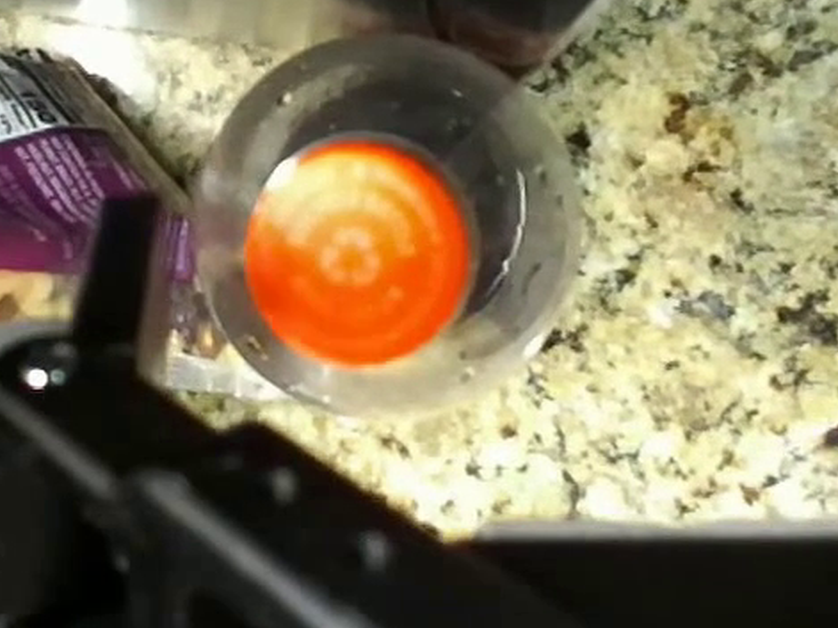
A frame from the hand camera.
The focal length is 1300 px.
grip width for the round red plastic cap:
1.2 in
